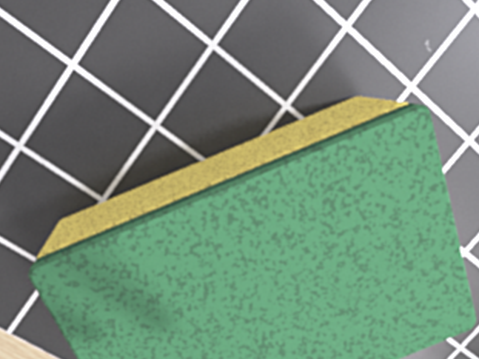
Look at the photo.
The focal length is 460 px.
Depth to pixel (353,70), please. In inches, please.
6.1 in.
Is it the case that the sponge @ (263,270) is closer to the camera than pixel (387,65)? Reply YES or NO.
YES.
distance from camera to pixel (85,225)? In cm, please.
12.7 cm.
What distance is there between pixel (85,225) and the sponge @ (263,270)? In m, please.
0.052 m.
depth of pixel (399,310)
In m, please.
0.132 m.
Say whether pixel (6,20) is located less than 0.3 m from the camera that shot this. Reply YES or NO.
YES.
